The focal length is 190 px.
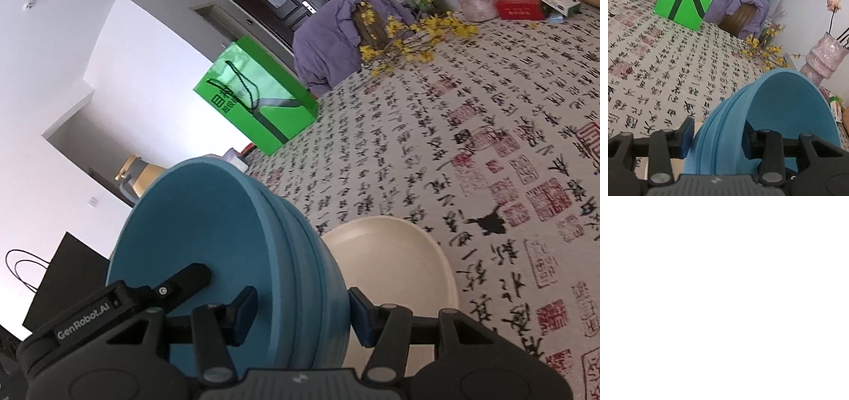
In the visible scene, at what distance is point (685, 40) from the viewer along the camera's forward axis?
55.6cm

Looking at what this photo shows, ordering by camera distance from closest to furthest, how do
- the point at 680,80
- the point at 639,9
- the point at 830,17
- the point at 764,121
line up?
the point at 764,121 → the point at 680,80 → the point at 639,9 → the point at 830,17

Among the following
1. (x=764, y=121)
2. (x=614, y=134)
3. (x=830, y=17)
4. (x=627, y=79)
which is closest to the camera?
(x=764, y=121)

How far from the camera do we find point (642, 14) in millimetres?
536

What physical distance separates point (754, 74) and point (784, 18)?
5.973 ft

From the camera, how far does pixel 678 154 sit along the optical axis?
100 mm

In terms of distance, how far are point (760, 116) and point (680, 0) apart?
540 mm

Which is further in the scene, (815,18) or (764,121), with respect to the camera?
(815,18)

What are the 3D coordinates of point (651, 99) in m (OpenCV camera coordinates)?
(-0.139, 0.005, 0.329)

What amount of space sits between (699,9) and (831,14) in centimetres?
123.1

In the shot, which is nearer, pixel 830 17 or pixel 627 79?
pixel 627 79

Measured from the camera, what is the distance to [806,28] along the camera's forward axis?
1605mm

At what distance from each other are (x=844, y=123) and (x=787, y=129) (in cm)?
66.0

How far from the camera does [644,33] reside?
0.47 metres

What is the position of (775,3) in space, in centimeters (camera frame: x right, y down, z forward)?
(72.5, -139.3, 255.4)

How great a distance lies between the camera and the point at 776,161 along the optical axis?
0.08 meters

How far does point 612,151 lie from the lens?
80mm

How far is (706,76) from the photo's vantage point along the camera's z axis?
0.47m

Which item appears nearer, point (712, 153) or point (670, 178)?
point (670, 178)

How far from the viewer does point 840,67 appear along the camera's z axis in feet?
3.42

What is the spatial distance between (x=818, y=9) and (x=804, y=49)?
42.5cm

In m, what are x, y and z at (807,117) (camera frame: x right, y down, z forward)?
(0.083, 0.022, 0.190)

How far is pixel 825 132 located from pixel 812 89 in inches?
1.93
